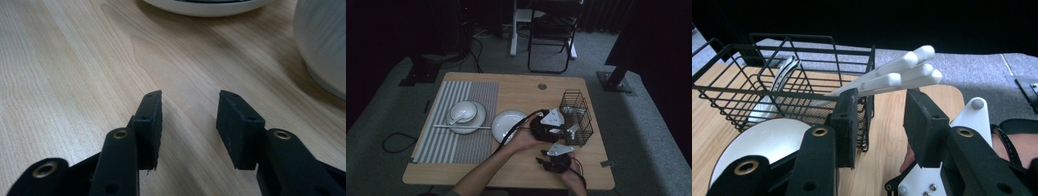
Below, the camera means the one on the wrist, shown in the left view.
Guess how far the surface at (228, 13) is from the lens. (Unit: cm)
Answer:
about 13.5 cm
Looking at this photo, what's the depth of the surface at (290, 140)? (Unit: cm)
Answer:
about 6.3 cm
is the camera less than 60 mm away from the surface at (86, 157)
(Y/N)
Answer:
N
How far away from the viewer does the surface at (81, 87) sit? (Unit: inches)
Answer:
about 4.9 in
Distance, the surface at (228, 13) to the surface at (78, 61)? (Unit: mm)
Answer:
about 121 mm
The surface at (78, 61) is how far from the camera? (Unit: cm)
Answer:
about 13.8 cm
